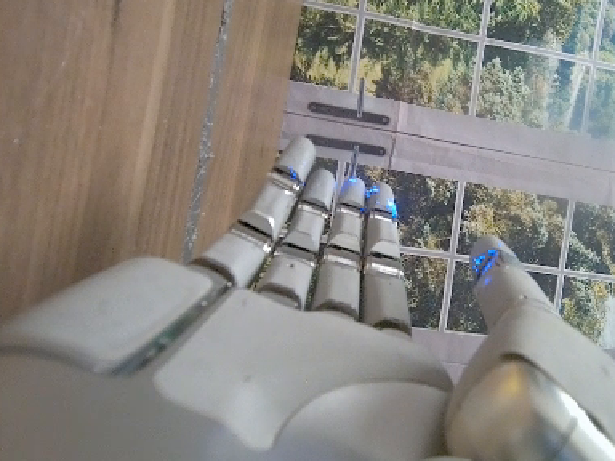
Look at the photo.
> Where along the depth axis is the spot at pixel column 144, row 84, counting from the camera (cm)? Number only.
22.4
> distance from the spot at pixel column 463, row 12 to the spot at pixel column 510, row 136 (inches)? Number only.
7.8
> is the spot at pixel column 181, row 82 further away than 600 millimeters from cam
no
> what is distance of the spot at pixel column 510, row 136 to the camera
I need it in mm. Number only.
526
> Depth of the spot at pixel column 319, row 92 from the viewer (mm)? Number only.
559
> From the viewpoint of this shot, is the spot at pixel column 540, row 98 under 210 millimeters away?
no
